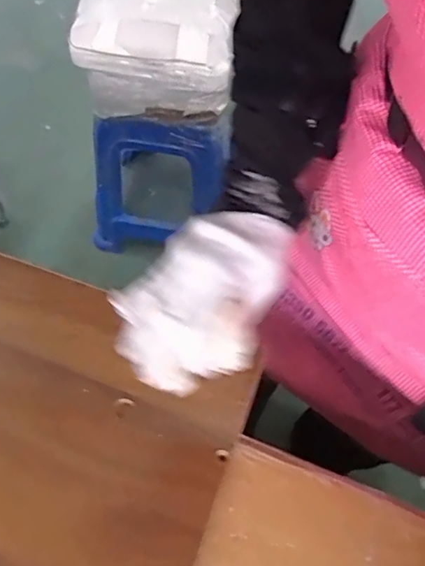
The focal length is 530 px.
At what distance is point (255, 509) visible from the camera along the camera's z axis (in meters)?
0.383

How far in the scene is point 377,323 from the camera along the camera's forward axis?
0.449 meters

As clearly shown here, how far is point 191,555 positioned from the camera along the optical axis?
1.151ft

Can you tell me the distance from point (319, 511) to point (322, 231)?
0.218 m

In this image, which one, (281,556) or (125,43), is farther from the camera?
(125,43)

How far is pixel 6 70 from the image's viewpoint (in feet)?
6.369

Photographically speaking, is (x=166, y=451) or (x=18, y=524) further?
(x=166, y=451)

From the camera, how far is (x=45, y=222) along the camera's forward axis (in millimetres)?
1592

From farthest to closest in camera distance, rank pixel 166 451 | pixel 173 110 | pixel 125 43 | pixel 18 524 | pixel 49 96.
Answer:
1. pixel 49 96
2. pixel 173 110
3. pixel 125 43
4. pixel 166 451
5. pixel 18 524

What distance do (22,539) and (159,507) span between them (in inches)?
3.52

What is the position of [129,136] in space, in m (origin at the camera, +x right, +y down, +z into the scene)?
(-0.169, -0.299, 1.046)

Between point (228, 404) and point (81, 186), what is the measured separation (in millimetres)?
1391

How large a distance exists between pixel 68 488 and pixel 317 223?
287 mm

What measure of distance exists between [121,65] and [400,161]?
699 mm

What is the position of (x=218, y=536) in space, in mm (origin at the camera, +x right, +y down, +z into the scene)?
(3, 172, 373)

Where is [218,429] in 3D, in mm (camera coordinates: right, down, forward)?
(4, 106, 393)

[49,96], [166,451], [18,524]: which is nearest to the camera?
[18,524]

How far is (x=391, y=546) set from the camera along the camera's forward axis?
1.220 feet

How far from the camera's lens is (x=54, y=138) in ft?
5.673

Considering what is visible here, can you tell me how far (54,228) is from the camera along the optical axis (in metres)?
1.601

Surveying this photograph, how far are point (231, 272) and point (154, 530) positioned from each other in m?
0.181

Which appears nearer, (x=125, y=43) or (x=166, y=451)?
(x=166, y=451)

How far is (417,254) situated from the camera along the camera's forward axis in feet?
1.177
